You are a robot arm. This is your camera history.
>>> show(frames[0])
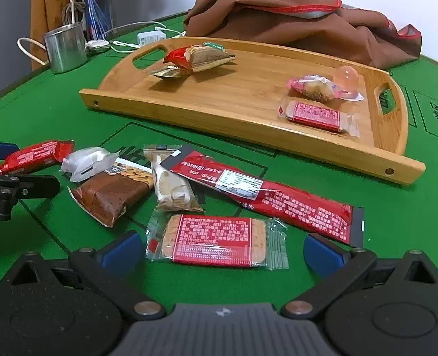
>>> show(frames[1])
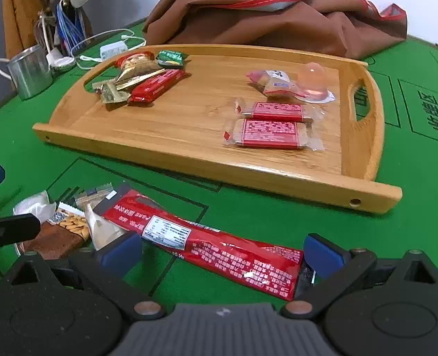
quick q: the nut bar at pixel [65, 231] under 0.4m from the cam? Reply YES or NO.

YES

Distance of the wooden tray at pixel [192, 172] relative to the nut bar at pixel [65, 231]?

0.110m

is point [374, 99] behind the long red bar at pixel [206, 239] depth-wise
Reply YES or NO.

YES

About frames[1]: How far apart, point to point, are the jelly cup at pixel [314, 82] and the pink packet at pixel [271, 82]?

0.049m

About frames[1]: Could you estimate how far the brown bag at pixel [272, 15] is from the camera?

0.318m

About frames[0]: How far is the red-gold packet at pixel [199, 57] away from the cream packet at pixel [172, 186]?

0.205m

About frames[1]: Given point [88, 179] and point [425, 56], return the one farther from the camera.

point [425, 56]

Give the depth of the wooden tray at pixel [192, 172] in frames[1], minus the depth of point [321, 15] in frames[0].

-0.141m

